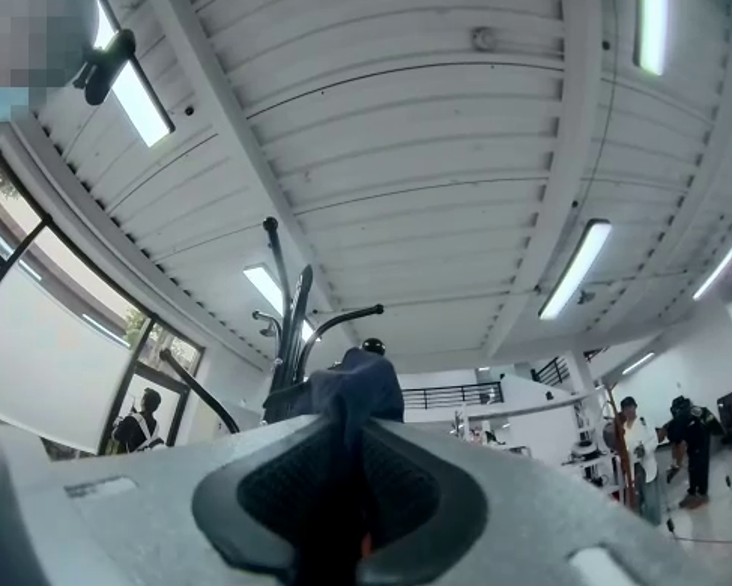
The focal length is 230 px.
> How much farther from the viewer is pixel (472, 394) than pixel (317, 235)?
approx. 3.71 m
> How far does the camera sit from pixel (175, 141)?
approx. 1.06 m
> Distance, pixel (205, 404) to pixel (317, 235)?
approx. 2.55 m
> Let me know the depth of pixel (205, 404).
approx. 2.27 m
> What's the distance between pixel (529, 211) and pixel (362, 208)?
approx. 1.25 m
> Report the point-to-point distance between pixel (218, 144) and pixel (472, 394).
approx. 6.79 m
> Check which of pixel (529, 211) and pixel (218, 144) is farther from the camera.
pixel (529, 211)
